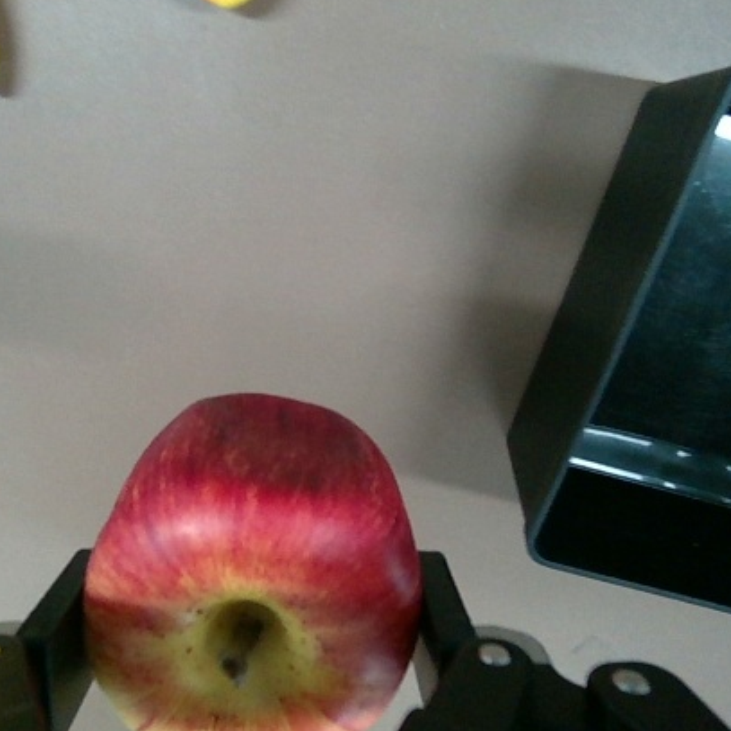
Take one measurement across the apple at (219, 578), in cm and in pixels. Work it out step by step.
True size ≈ 6.3 cm
Edges: (87, 578), (419, 578)
Apparent size = 419 − 87 = 332 px
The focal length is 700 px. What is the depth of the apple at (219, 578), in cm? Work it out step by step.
Depth = focal length × true size ÷ apparent size = 700 × 6.3 ÷ 332 = 13.3 cm
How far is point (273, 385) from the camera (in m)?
0.428
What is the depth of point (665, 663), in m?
0.480
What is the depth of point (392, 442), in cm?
43.6
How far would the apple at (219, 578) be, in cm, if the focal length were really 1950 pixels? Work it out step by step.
Depth = focal length × true size ÷ apparent size = 1950 × 6.3 ÷ 332 = 37.0 cm
